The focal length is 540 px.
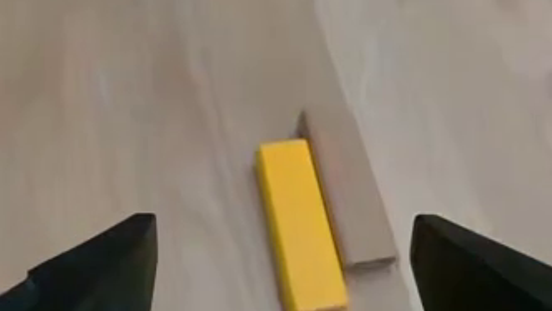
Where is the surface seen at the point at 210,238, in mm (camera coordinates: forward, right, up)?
(234, -29, -36)

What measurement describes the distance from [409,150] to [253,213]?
83 millimetres

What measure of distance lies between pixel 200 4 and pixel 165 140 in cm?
8.9

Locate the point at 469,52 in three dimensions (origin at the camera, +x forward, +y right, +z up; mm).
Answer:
(296, 104, 56)

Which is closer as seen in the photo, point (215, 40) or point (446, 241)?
point (446, 241)

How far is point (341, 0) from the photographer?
30.7cm

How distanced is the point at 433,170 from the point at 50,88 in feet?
0.627

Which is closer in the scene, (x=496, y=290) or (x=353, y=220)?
(x=496, y=290)

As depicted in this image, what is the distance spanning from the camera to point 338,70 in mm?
283

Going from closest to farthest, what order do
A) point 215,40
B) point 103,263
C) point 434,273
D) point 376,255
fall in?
point 103,263
point 434,273
point 376,255
point 215,40

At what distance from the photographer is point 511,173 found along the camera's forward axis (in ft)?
0.860

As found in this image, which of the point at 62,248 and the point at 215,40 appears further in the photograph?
the point at 215,40

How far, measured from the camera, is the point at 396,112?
27.4cm

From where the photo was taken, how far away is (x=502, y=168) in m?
0.263

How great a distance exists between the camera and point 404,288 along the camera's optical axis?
0.232m

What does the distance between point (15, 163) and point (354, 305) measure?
0.164 metres

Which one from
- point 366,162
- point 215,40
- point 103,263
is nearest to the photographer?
point 103,263

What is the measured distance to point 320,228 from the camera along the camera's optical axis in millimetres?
225

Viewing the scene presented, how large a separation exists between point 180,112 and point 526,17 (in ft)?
0.665

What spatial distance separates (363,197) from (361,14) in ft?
0.391

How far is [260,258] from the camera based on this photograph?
23.2 centimetres

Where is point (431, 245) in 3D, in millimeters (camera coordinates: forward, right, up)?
(100, 28, -16)

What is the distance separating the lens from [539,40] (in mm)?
304
